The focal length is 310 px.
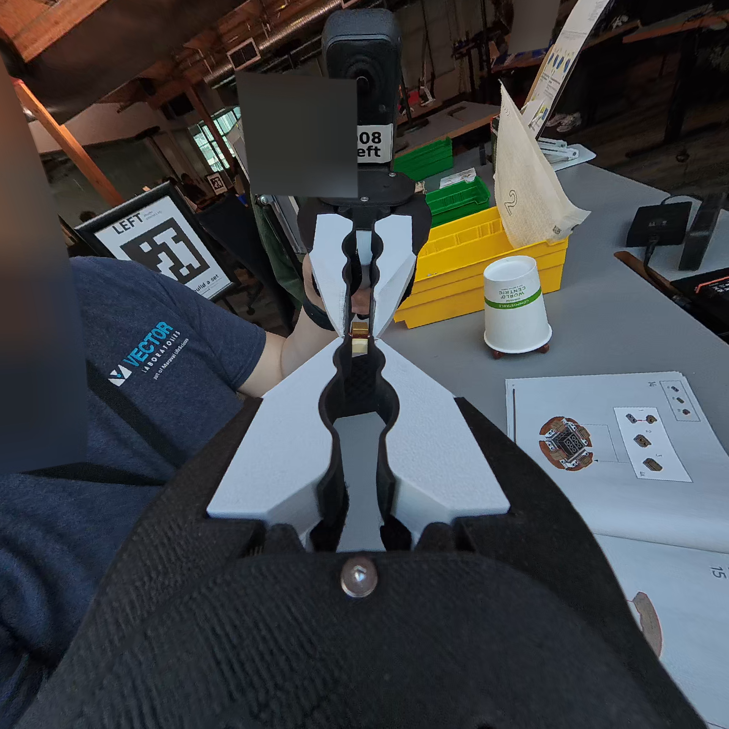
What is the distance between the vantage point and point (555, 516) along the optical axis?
6.3 cm

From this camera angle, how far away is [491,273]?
40.3 cm

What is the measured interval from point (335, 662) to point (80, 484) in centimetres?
32.9

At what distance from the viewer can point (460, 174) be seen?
128.7 cm

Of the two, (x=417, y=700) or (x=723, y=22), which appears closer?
(x=417, y=700)

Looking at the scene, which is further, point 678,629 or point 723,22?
point 723,22

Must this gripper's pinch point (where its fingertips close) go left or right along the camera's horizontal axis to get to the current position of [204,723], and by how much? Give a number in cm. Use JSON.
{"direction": "left", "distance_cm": 1.8}

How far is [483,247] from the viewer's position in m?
0.664

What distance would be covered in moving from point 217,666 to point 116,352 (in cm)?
37.3

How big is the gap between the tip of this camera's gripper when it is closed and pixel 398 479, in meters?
0.092

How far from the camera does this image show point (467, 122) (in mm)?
1550

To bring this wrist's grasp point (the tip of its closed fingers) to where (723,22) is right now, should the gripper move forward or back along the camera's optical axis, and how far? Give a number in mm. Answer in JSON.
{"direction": "forward", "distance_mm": 1292}

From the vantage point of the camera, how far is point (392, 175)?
0.233m

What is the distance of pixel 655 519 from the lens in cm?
25.2

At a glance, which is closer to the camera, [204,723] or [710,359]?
[204,723]

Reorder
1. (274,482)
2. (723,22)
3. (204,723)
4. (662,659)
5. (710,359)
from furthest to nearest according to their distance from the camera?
1. (723,22)
2. (710,359)
3. (662,659)
4. (274,482)
5. (204,723)

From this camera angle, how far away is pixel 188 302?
0.405 metres

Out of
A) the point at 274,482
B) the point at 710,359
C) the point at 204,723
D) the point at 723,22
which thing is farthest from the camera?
the point at 723,22

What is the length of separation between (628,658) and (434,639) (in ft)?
0.095

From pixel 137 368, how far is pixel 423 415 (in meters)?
0.356

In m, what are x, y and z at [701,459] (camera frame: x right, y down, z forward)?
(0.306, 0.086, 0.277)

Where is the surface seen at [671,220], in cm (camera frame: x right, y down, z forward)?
(50.2, -23.6, 50.0)

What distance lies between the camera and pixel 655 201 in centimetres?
62.1

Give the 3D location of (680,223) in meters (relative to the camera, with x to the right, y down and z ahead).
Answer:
(0.504, -0.224, 0.487)

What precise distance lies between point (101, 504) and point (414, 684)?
1.101ft

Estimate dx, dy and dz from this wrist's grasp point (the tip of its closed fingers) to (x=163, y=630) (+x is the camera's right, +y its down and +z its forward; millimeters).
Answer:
(-28, 52, -109)

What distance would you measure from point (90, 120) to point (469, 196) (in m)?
7.037
